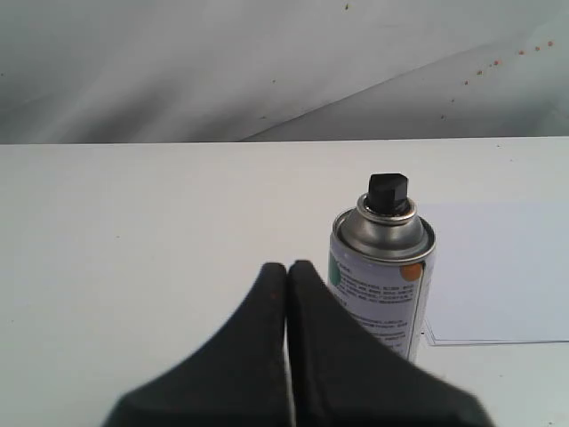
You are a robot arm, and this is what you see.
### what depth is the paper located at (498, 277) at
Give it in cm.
roughly 43.2 cm

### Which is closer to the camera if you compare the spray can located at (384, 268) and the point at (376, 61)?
the spray can located at (384, 268)

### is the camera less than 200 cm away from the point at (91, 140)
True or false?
true

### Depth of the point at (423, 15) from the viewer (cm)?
roughly 68.6 cm

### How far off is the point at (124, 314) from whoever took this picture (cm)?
roughly 39.4 cm

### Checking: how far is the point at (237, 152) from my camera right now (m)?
roughly 0.680 m

